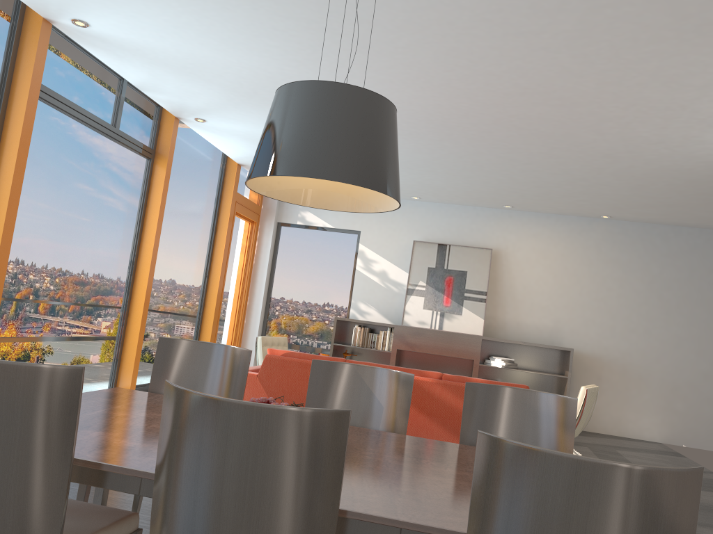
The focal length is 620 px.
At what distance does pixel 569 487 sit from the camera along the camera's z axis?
4.05 ft

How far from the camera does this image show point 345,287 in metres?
9.90

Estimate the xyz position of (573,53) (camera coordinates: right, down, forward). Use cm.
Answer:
(147, -141, 418)

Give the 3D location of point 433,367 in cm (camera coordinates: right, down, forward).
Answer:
(110, 151, 879)

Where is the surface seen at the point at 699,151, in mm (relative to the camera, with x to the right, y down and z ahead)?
(3202, -1032, 5766)

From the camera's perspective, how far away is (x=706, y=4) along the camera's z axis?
3406 millimetres

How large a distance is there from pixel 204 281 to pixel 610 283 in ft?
19.4

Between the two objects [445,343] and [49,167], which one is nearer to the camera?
[49,167]

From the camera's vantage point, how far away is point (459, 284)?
9.28m

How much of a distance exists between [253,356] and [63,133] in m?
5.21

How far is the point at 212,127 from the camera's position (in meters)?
7.15

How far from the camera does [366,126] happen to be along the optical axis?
6.72ft

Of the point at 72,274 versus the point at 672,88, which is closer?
the point at 672,88

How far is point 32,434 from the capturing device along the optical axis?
1.51 m

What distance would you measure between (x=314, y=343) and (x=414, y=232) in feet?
7.83

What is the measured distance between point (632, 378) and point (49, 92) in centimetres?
819

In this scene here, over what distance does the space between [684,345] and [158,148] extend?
7.61m

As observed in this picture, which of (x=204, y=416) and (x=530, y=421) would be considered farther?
(x=530, y=421)

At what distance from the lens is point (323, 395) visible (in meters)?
2.85

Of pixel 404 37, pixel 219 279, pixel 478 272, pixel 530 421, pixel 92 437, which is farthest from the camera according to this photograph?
pixel 478 272

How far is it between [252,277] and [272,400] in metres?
7.89

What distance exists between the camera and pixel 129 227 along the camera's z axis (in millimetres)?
6608

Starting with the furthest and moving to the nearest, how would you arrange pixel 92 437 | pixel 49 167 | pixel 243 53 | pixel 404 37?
pixel 49 167
pixel 243 53
pixel 404 37
pixel 92 437
